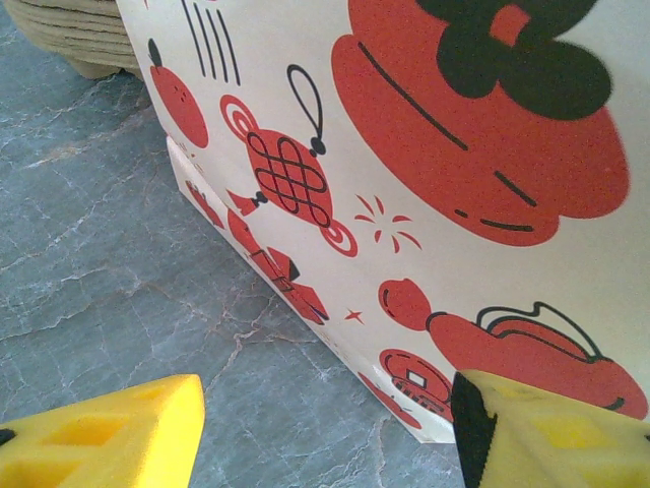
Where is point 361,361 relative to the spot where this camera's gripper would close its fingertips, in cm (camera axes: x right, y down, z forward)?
(1.8, 2.1, 9.6)

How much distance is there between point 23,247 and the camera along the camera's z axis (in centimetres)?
22.5

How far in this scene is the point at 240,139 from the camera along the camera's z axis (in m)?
0.136

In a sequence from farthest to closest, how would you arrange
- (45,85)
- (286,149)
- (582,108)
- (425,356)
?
(45,85) → (425,356) → (286,149) → (582,108)

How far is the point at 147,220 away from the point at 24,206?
70 millimetres

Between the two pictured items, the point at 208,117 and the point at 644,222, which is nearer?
the point at 644,222

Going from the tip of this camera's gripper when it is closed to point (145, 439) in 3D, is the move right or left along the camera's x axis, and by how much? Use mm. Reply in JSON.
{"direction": "left", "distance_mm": 31}

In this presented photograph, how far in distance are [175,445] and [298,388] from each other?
0.151m

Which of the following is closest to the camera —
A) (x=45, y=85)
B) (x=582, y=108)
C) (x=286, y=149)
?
(x=582, y=108)

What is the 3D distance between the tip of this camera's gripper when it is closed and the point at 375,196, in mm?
51

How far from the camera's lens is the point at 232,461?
8.09 inches

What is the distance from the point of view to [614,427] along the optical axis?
64 mm

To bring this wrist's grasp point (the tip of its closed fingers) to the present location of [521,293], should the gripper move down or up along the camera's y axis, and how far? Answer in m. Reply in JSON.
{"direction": "up", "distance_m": 0.023}

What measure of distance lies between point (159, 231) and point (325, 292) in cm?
13.0

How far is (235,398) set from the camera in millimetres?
217

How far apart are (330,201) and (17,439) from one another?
9.0 cm

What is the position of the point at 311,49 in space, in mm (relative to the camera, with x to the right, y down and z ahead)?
(-2, -45, 91)

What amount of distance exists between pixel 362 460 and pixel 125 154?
235mm

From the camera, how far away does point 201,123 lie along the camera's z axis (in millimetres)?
148

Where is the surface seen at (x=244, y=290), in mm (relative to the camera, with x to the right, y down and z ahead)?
(-45, 27, 240)

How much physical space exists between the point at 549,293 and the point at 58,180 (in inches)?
10.53

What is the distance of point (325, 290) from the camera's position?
0.165m

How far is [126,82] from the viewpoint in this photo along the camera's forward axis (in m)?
0.278

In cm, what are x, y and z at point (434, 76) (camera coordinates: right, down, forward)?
(2.2, -3.2, 7.6)

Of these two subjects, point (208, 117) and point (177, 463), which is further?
point (208, 117)

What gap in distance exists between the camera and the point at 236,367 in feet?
0.731

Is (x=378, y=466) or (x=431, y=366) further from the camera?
(x=378, y=466)
